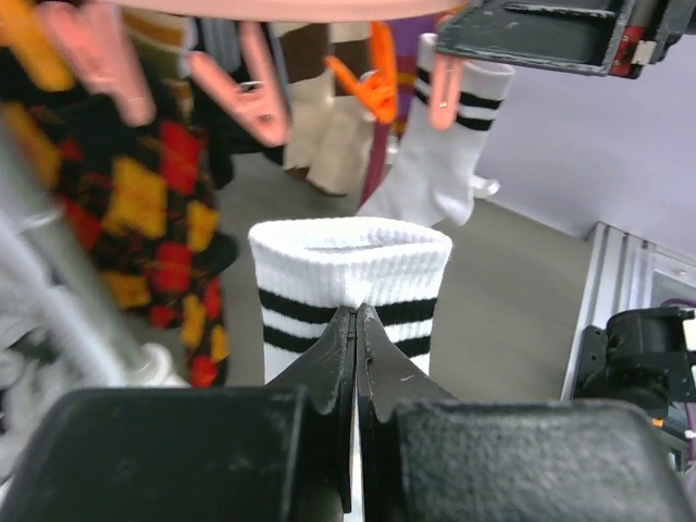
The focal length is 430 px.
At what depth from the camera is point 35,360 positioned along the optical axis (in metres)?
0.39

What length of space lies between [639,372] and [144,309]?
1.505ft

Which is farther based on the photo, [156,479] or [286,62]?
[286,62]

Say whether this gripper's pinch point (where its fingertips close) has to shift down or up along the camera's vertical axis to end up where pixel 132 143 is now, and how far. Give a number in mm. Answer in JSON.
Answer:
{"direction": "up", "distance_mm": 83}

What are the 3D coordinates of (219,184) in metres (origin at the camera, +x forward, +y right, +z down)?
(0.602, -0.191, -0.110)

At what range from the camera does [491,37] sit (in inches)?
8.17

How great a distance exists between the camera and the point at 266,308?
0.15m

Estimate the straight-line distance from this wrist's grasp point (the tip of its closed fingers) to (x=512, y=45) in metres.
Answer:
0.16

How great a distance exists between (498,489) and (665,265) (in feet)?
2.49

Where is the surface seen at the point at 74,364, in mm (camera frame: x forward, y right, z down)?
(416, -277, 102)

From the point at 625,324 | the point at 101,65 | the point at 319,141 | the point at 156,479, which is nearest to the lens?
the point at 156,479

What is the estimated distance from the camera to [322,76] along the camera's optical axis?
20.01 inches

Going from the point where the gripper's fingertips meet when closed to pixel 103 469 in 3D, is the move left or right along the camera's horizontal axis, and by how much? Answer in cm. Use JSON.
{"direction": "left", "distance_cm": 1.9}

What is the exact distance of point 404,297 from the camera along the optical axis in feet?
0.47

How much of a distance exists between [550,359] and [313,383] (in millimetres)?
515

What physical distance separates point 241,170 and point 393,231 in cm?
58.1

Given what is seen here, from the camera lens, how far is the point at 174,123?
24.1cm

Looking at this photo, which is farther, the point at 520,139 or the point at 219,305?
the point at 520,139

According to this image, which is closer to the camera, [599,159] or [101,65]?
[101,65]

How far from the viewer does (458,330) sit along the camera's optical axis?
0.54 m

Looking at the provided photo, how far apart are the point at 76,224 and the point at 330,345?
277mm

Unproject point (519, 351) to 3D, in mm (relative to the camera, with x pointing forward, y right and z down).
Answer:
(525, 206, 112)

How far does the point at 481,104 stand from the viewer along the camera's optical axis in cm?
29.0

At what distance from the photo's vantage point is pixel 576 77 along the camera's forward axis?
0.56 metres

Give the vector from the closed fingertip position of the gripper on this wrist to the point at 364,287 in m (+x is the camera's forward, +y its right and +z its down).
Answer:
(-0.013, 0.003, -0.011)

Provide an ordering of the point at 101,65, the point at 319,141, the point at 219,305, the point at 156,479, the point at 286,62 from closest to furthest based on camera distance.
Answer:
1. the point at 156,479
2. the point at 101,65
3. the point at 219,305
4. the point at 286,62
5. the point at 319,141

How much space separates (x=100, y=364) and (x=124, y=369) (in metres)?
0.02
